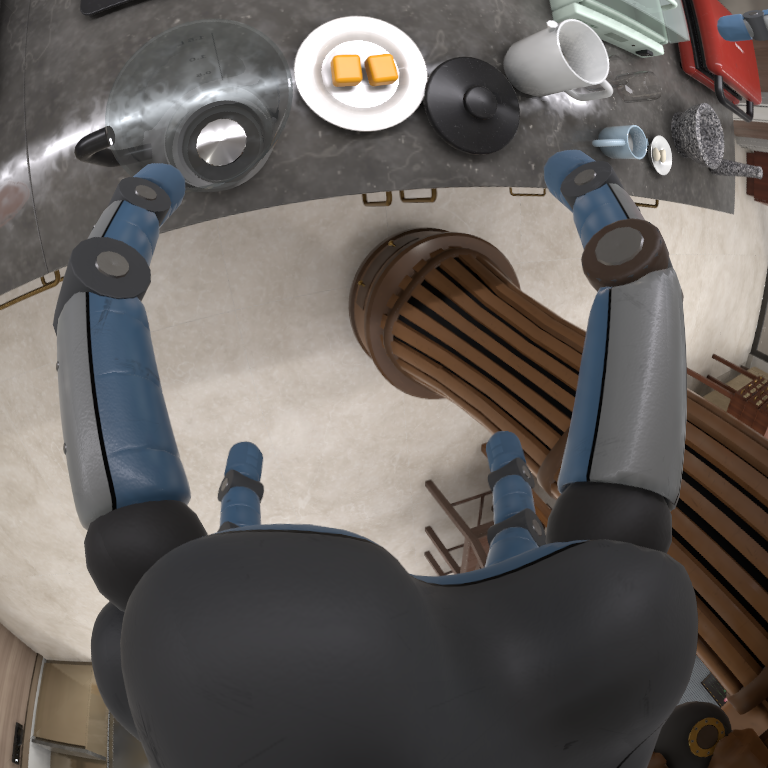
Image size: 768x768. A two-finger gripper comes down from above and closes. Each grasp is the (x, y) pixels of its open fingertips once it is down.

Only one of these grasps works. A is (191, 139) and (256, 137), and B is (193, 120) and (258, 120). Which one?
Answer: A

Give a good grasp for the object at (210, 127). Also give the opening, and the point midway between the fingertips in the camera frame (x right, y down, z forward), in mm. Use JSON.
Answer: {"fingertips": [[194, 162], [252, 127]], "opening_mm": 80, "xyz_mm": [-189, -281, 358]}

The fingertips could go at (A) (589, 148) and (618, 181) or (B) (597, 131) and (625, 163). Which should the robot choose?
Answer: B

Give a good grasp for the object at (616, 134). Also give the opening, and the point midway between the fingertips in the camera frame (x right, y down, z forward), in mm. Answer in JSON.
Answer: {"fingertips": [[598, 129], [626, 163]], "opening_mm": 88, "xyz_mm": [378, -391, 462]}

